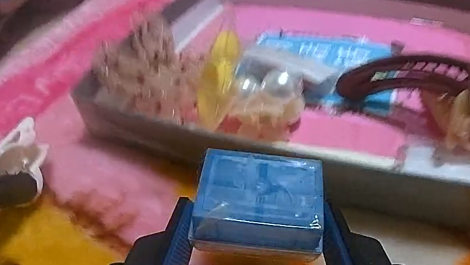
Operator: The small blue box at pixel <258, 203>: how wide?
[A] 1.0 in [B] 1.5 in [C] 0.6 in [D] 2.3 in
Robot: [B]
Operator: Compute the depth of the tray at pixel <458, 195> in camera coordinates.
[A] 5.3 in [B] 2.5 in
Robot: [A]
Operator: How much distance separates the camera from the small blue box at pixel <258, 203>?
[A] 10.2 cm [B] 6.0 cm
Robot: [A]
